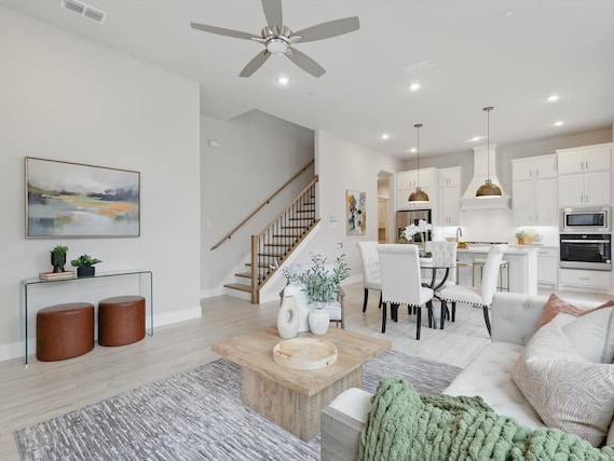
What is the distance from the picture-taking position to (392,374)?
2.69 metres

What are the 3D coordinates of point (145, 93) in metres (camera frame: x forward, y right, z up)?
(3.88, -1.99, 1.68)

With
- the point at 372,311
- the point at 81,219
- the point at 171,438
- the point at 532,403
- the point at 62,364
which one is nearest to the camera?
the point at 532,403

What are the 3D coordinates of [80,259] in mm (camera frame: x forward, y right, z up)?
(3211, -2318, -297)

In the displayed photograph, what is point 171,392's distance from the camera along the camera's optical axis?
2381 millimetres

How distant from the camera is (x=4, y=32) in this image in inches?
115

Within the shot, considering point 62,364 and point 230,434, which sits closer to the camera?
point 230,434

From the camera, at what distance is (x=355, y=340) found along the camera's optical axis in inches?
89.7

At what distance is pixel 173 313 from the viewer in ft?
13.5

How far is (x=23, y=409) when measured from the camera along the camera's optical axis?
2.15 meters

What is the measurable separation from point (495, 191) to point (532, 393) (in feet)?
15.9

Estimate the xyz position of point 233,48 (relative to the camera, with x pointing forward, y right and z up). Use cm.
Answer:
(357, -83, 205)

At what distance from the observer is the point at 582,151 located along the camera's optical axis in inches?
249

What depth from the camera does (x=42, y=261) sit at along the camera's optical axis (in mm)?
3146

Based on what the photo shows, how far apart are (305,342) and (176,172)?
310 centimetres

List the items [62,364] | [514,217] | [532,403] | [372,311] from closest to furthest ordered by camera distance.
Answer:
1. [532,403]
2. [62,364]
3. [372,311]
4. [514,217]

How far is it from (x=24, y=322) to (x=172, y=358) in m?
1.49

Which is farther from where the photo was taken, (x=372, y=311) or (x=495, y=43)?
(x=372, y=311)

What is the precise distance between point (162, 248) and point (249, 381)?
8.26ft

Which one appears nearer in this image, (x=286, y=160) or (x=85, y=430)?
(x=85, y=430)

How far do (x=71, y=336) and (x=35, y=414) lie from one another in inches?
38.8

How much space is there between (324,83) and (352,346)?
367cm

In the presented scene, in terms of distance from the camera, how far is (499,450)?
0.73 meters
